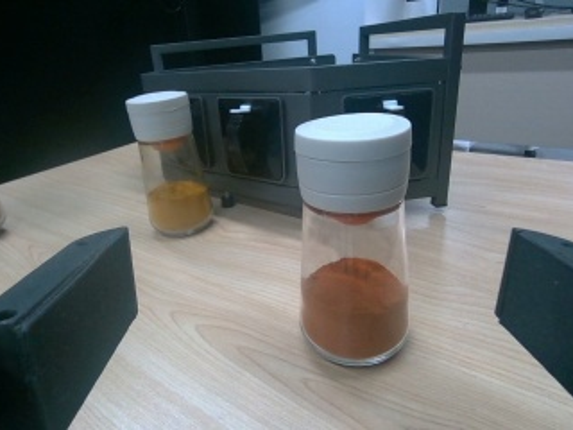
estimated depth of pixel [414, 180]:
415 millimeters
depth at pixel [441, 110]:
387 millimeters
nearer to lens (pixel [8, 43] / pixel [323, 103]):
Pixel [323, 103]
